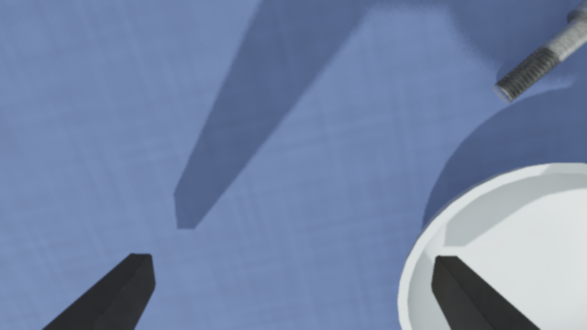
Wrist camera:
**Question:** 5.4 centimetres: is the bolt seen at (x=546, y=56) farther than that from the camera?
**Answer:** yep

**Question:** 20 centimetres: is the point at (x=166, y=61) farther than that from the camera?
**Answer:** nope

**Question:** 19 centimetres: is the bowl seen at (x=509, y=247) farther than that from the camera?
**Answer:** nope

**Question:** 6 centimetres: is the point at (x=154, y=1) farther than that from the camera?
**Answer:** yep

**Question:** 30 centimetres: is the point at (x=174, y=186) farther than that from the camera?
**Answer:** nope

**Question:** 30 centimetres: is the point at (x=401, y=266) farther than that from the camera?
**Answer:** nope

